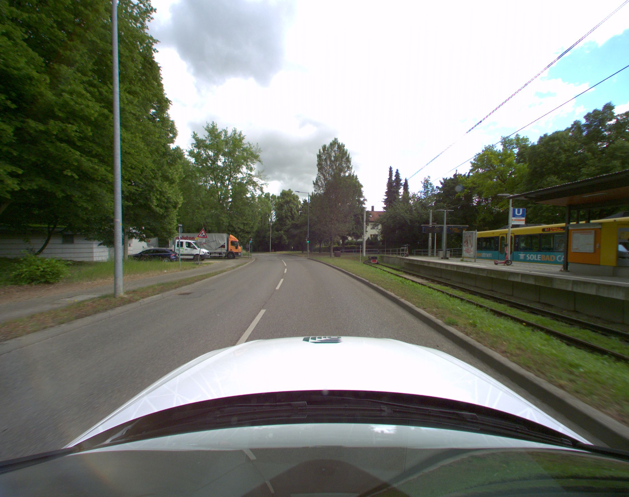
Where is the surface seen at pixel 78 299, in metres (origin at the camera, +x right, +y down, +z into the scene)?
(-6.49, 1.40, 6.35)

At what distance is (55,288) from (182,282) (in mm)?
3592

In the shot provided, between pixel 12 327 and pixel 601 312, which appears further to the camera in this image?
pixel 601 312

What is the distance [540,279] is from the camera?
8.04 m

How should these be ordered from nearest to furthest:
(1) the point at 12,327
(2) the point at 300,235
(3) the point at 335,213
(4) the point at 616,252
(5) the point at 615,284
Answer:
(1) the point at 12,327 < (5) the point at 615,284 < (4) the point at 616,252 < (3) the point at 335,213 < (2) the point at 300,235

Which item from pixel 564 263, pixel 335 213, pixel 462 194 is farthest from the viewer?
pixel 462 194

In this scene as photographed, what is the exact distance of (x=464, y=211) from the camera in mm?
37758

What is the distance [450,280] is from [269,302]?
39.9 feet

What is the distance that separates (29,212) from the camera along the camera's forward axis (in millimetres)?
15612

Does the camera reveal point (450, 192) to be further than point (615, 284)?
Yes

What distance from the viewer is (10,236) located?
1684 cm

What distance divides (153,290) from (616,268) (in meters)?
16.2

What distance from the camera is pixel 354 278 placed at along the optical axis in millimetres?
11589

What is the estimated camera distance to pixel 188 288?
9168mm

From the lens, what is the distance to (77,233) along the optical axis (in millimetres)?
15930

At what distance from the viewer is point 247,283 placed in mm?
10597

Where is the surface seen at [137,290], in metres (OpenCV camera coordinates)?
(-6.01, 1.42, 7.81)

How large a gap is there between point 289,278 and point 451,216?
3512 cm

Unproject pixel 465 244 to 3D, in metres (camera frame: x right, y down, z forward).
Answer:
(10.95, -0.24, 17.54)

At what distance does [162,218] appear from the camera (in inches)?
580

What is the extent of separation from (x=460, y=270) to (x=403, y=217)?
85.1 feet

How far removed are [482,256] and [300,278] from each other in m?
17.7

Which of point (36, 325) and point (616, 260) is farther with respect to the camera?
point (616, 260)
